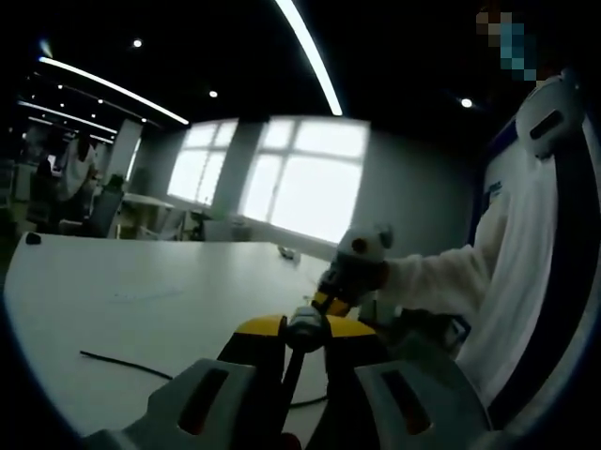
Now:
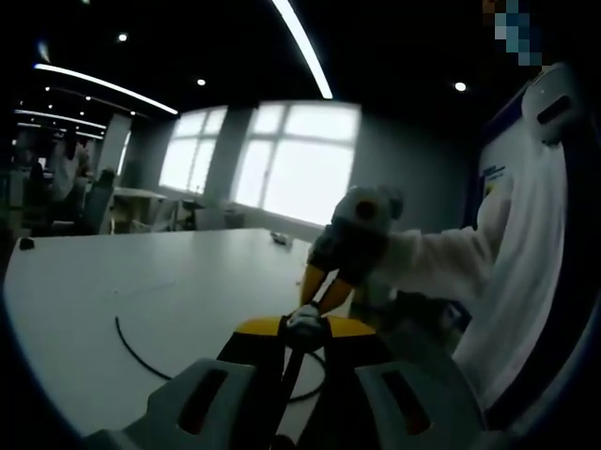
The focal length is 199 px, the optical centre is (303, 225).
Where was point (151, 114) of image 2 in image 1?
[162, 123]
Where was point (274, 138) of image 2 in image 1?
[284, 153]
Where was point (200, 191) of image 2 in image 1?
[208, 203]
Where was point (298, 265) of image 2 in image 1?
[305, 280]
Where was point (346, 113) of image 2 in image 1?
[355, 130]
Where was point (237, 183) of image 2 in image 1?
[245, 196]
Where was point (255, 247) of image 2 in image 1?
[263, 260]
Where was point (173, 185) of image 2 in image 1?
[181, 195]
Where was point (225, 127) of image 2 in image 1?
[236, 140]
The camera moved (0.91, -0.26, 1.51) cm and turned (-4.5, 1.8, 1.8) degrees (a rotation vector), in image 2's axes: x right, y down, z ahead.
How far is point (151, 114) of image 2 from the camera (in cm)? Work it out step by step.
In image 1: (162, 123)
Lens distortion: too large to triangulate
Depth by eye ≈ 329.1 cm
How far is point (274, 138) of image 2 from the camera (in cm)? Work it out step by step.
In image 1: (284, 153)
Lens distortion: too large to triangulate
Depth by eye ≈ 267.6 cm
